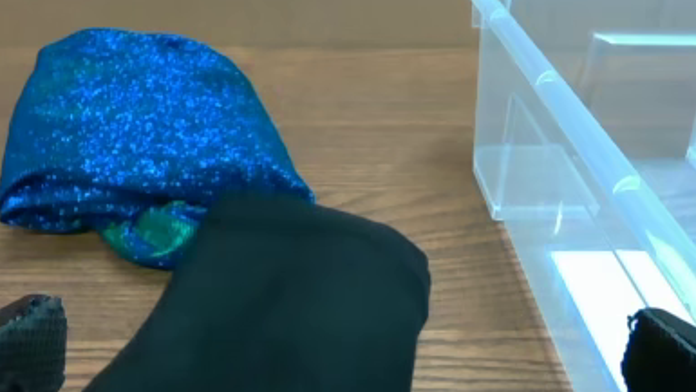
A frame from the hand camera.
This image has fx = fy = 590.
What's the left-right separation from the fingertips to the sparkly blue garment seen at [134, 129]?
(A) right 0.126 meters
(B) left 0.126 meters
(B)
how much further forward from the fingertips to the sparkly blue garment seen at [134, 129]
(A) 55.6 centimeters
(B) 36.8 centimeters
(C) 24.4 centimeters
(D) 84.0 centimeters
(C)
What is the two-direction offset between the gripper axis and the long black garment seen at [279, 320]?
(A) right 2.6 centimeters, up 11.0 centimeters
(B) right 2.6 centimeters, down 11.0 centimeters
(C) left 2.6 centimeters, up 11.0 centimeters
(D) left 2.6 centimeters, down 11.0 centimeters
(D)
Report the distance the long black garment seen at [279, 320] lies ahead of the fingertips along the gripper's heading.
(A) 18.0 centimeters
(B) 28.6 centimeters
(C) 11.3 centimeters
(C)
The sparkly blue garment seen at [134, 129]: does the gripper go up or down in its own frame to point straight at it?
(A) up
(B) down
(B)
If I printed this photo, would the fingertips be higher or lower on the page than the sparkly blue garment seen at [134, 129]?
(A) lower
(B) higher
(A)
